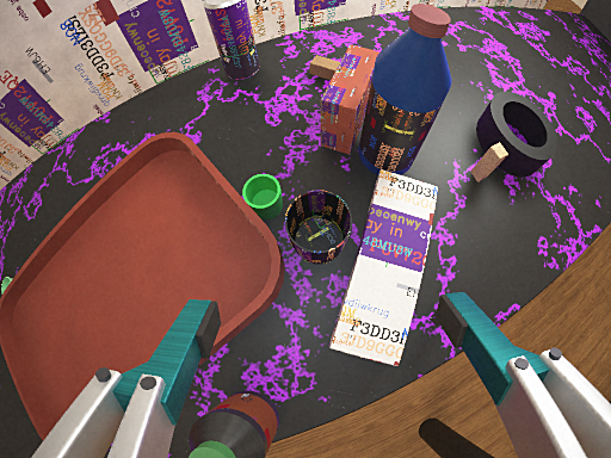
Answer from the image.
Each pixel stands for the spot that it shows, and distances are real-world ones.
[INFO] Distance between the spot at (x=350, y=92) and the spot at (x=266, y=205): 142 mm
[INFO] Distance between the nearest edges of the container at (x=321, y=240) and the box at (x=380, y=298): 14 mm
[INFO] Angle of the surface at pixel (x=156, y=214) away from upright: 90°
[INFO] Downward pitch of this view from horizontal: 71°
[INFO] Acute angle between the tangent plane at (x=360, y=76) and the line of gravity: 90°
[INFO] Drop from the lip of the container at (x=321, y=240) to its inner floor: 60 mm
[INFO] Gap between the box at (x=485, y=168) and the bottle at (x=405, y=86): 78 mm
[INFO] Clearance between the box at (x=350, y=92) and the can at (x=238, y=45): 134 mm
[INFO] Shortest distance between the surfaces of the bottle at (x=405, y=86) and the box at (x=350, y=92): 6 mm
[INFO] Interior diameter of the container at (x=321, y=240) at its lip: 55 mm
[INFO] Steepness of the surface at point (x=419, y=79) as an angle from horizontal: 61°
